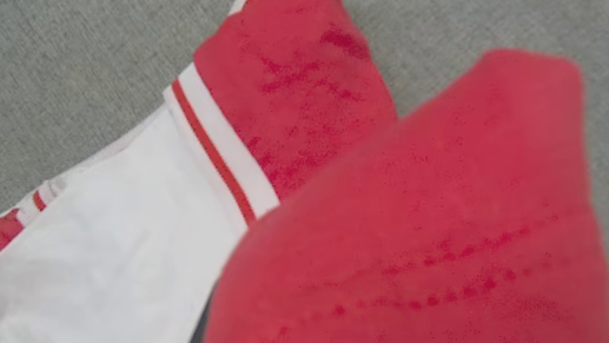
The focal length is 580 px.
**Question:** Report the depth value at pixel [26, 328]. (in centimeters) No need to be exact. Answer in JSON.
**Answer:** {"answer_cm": 19}

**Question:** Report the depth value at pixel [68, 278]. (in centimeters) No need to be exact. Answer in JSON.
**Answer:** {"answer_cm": 19}

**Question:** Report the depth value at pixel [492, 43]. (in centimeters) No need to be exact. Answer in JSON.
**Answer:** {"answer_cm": 21}

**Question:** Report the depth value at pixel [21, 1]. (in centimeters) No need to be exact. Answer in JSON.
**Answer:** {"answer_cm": 25}

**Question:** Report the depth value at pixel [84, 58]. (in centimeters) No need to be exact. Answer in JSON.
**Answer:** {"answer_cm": 23}

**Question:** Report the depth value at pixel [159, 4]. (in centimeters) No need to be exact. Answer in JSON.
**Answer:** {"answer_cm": 23}

